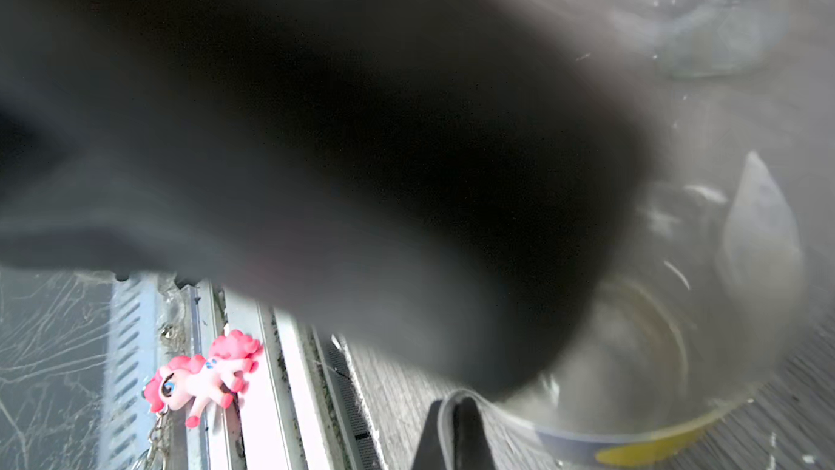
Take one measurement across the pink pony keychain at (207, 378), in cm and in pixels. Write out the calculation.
True span ~ 3.3 cm
Edge pixels: (193, 356), (225, 408)
Apparent span = sqrt((225 - 193)**2 + (408 - 356)**2) = 61 px
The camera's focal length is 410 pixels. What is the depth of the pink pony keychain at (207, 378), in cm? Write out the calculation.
Depth = focal length * true span / apparent span = 410 * 3.3 / 61 = 22.2 cm
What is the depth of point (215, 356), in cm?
22.0
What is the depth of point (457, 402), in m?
0.090
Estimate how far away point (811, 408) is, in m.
0.128
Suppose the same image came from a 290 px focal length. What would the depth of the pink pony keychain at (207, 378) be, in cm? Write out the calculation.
Depth = focal length * true span / apparent span = 290 * 3.3 / 61 = 15.7 cm
